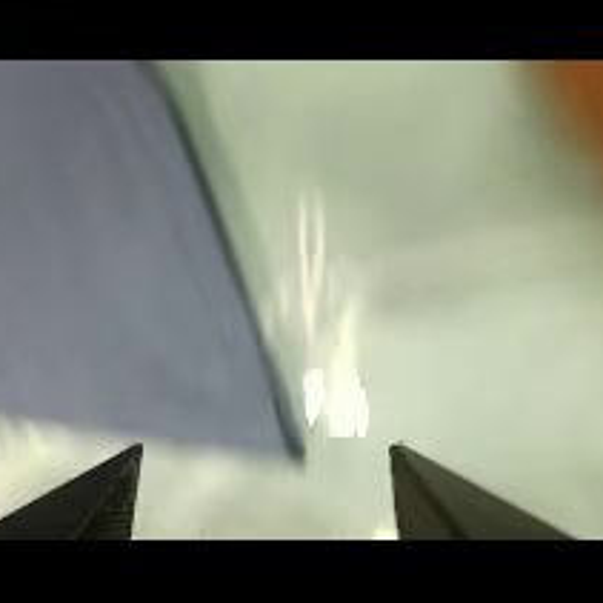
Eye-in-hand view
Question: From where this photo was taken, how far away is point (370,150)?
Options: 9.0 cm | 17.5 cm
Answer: 17.5 cm

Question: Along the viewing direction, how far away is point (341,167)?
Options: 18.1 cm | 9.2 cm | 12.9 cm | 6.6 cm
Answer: 18.1 cm

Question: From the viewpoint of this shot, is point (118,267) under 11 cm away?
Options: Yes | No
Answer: No

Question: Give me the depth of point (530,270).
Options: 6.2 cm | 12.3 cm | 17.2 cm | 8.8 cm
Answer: 17.2 cm

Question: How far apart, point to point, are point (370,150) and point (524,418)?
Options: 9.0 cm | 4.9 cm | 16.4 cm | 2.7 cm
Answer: 9.0 cm

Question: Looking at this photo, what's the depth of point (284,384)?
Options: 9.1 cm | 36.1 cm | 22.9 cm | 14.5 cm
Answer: 22.9 cm

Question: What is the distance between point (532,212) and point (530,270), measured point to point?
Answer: 1.5 cm.

